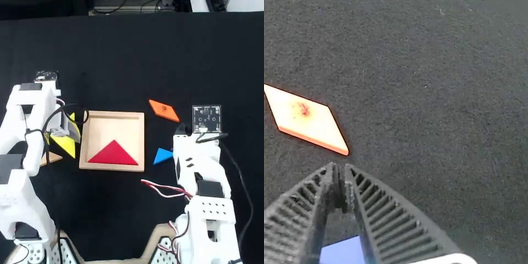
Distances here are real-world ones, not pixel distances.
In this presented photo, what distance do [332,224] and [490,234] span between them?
0.093 m

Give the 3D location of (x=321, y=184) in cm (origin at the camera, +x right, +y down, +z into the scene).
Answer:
(-2.9, 2.0, 11.7)

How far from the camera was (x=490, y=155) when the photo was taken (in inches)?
8.44

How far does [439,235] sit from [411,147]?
4.56 inches

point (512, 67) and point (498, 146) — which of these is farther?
point (512, 67)

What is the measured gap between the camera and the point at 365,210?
10.6 cm

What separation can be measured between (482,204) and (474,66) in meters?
0.112

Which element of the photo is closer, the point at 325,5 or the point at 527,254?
the point at 527,254

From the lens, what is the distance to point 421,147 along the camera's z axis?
0.684ft

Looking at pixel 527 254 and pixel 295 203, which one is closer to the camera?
pixel 295 203

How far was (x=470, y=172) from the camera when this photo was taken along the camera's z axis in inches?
8.08

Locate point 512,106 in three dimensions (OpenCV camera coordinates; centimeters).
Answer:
(8.5, -1.9, 23.8)

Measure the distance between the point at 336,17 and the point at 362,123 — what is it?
10.5 centimetres

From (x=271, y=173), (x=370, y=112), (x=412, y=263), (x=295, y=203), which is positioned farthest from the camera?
(x=370, y=112)

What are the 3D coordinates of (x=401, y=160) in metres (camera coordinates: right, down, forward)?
(0.003, 0.019, 0.202)

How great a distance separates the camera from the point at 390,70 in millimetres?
237

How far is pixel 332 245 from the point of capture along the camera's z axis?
0.526ft

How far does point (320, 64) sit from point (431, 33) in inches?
3.86

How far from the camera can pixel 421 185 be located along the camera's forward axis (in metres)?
0.195

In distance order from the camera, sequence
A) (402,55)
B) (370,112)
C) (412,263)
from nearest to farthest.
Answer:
1. (412,263)
2. (370,112)
3. (402,55)

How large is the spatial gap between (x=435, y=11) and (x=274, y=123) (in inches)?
6.77

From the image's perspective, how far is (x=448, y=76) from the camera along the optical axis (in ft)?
0.796

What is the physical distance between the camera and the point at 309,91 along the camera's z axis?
0.216 meters
